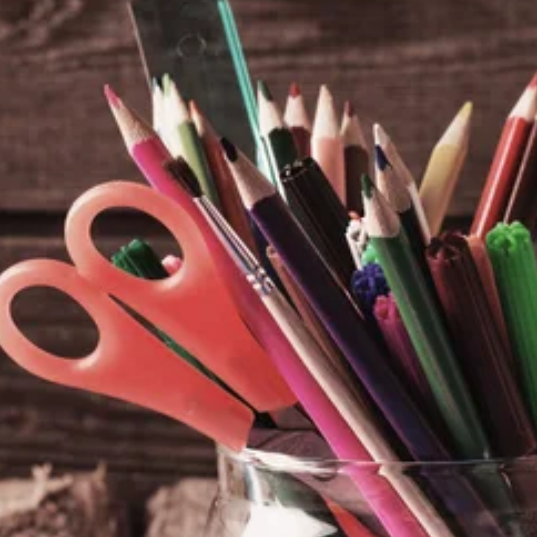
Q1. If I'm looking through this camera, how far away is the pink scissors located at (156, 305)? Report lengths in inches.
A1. 23.7 inches

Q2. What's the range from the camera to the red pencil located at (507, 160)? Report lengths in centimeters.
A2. 62.5 centimeters

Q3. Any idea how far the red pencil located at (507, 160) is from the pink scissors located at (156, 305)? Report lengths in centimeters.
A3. 8.8 centimeters

